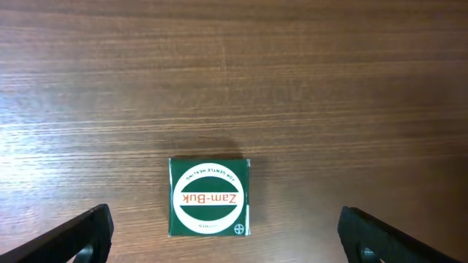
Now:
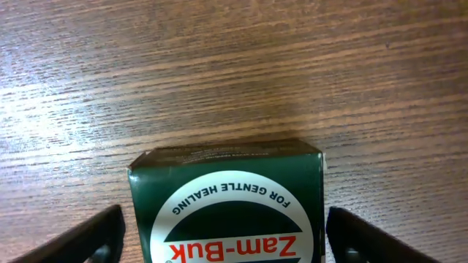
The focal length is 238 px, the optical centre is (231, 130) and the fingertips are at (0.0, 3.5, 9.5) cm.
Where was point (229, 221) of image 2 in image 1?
[209, 185]
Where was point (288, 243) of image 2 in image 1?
[233, 197]
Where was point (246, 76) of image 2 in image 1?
[221, 127]
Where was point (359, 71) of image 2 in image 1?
[269, 129]
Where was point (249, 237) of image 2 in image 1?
[217, 193]
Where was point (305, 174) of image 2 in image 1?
[241, 167]
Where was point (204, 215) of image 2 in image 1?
[198, 181]
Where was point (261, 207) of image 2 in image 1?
[222, 180]
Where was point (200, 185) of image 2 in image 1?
[198, 168]
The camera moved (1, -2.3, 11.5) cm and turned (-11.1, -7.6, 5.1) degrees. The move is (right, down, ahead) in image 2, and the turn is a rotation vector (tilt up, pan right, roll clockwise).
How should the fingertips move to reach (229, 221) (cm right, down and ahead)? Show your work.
In image 1: (209, 185)
Lens distortion: small
With the camera's turn undone = (209, 185) rotated by (11.1, 7.6, -5.1) degrees = (244, 138)
Disparity in y = 138 - 221 = -83 px
Pixels from centre = 138 - 130 = 8 px
Depth = (focal length · move down - pixels from centre · move ahead) / disparity = (238 · (-2.3) - 8 · 11.5) / (-83) = (-547.4 - 92) / (-83) = -639.4 / (-83) = 7.7 cm
Right of the camera = (x - centre x) · depth / focal length = (229 - 231) · 7.7 / 238 = -0.1 cm
Down from the camera = (y - centre y) · depth / focal length = (221 - 130) · 7.7 / 238 = 2.9 cm
Offset = (right, down, depth) - fingertips = (-0.1, 2.9, 7.7) - (0.0, 3.5, 9.5) = (-0.1, -0.6, -1.8) cm
Would the fingertips close on that exact spot? maybe
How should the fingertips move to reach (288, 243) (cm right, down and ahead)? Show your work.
In image 1: (233, 197)
Lens distortion: small
With the camera's turn undone = (233, 197) rotated by (11.1, 7.6, -5.1) degrees = (268, 148)
Disparity in y = 148 - 243 = -95 px
Pixels from centre = 148 - 130 = 18 px
Depth = (focal length · move down - pixels from centre · move ahead) / disparity = (238 · (-2.3) - 18 · 11.5) / (-95) = (-547.4 - 207) / (-95) = -754.4 / (-95) = 7.9 cm
Right of the camera = (x - centre x) · depth / focal length = (288 - 231) · 7.9 / 238 = 1.9 cm
Down from the camera = (y - centre y) · depth / focal length = (243 - 130) · 7.9 / 238 = 3.8 cm
Offset = (right, down, depth) - fingertips = (1.9, 3.8, 7.9) - (0.0, 3.5, 9.5) = (1.9, 0.3, -1.6) cm
Would the fingertips close on that exact spot? yes
